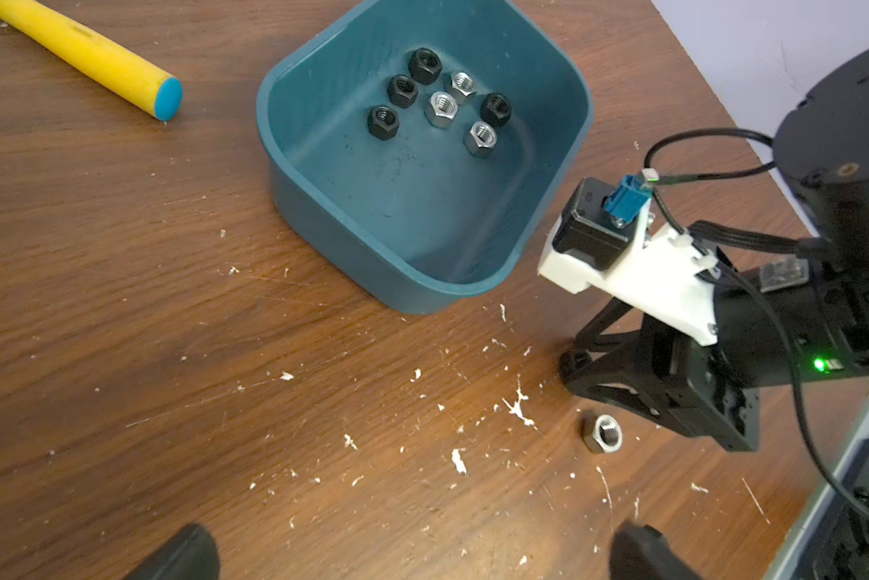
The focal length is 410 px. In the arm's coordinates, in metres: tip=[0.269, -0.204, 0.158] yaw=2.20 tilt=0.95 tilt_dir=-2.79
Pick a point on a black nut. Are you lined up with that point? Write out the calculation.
Black nut: at (425, 68)
Spot straight below the gripper: (310, 518)
Gap right in the image ≈ 0.060 m
Gap up in the image ≈ 0.311 m
Image right, in the arm's axes = (cos(yaw), sin(yaw)) = (cos(2.20), sin(2.20)) = (-0.589, 0.808)
Image up, in the arm's axes = (-sin(yaw), cos(yaw)) = (-0.808, -0.589)
Move = gap right × image right + gap up × image up = 0.060 × (-0.589, 0.808) + 0.311 × (-0.808, -0.589) = (-0.287, -0.135) m
Target = tip + move = (0.269, -0.204) + (-0.287, -0.135) = (-0.018, -0.339) m
Distance to move = √((-0.287)² + (-0.135)²) = 0.317 m
Lined up (within 0.02 m)? 0.317 ≥ 0.02, so no
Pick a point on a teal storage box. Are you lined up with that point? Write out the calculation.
Teal storage box: at (421, 216)
Spot straight below the gripper: (310, 518)
Gap right in the image ≈ 0.062 m
Gap up in the image ≈ 0.185 m
Image right, in the arm's axes = (cos(yaw), sin(yaw)) = (cos(2.20), sin(2.20)) = (-0.589, 0.808)
Image up, in the arm's axes = (-sin(yaw), cos(yaw)) = (-0.808, -0.589)
Move = gap right × image right + gap up × image up = 0.062 × (-0.589, 0.808) + 0.185 × (-0.808, -0.589) = (-0.186, -0.059) m
Target = tip + move = (0.269, -0.204) + (-0.186, -0.059) = (0.083, -0.263) m
Distance to move = √((-0.186)² + (-0.059)²) = 0.195 m
Lined up (within 0.02 m)? 0.195 ≥ 0.02, so no
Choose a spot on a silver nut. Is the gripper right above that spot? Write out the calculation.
Silver nut: at (482, 137)
Spot straight below the gripper: (310, 518)
Gap right in the image ≈ 0.116 m
Gap up in the image ≈ 0.269 m
Image right, in the arm's axes = (cos(yaw), sin(yaw)) = (cos(2.20), sin(2.20)) = (-0.589, 0.808)
Image up, in the arm's axes = (-sin(yaw), cos(yaw)) = (-0.808, -0.589)
Move = gap right × image right + gap up × image up = 0.116 × (-0.589, 0.808) + 0.269 × (-0.808, -0.589) = (-0.286, -0.065) m
Target = tip + move = (0.269, -0.204) + (-0.286, -0.065) = (-0.017, -0.269) m
Distance to move = √((-0.286)² + (-0.065)²) = 0.293 m
Lined up (within 0.02 m)? 0.293 ≥ 0.02, so no
